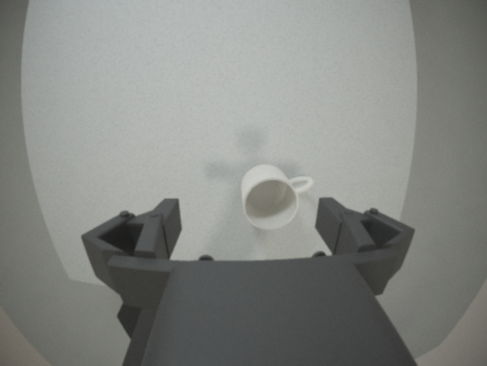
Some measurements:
Seen from the wrist camera, point [335, 45] sits off the gripper axis vertically, at 0.184 m up.
The lateral offset of point [161, 2] from the gripper fingertips is 0.136 m to the left.
The vertical component of point [161, 2]'s offset from the gripper axis, in the wrist image, is 0.263 m up.
Distance from the fingertips to the mug: 0.287 m.
Taken left-right from the claw, point [335, 45] is located 0.171 m to the right.
Along where the gripper points, the separation between its tips and point [161, 2] is 0.266 m.
For the fingertips to be even with point [335, 45], the arm must advance 0.268 m.
